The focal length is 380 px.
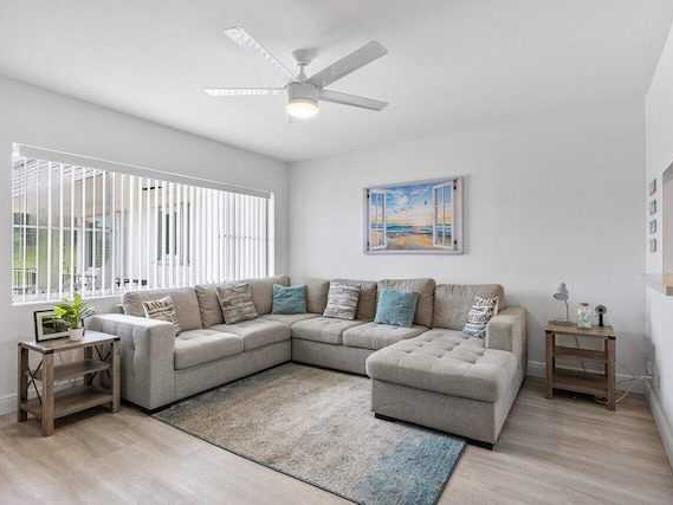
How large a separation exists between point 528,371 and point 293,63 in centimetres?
355

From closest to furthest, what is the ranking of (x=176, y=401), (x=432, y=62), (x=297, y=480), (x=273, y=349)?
(x=297, y=480) < (x=432, y=62) < (x=176, y=401) < (x=273, y=349)

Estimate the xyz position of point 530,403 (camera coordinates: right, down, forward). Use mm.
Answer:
(1597, 1245, 3043)

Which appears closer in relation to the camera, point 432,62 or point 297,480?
point 297,480

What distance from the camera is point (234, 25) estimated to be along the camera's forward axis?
224cm

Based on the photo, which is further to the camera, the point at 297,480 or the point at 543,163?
the point at 543,163

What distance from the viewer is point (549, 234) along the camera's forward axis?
3.68 metres

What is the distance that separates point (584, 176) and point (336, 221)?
115 inches

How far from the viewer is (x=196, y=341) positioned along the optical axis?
3338mm

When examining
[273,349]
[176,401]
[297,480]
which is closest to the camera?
[297,480]

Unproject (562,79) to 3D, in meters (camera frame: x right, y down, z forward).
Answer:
(1.76, -1.34, 2.87)

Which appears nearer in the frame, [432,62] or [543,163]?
[432,62]

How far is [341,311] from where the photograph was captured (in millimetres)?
4407

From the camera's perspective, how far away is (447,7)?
2032mm

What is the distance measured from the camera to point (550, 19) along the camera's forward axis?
211cm

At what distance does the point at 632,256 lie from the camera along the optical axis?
330 centimetres

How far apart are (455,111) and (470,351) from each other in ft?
7.33

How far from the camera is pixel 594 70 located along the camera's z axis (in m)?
2.70

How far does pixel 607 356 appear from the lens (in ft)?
9.61

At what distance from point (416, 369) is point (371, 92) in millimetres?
2230

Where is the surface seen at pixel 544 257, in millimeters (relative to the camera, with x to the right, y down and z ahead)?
(2091, 48, 3711)

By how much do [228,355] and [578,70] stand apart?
3.68m

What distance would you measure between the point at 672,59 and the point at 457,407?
2.52 metres
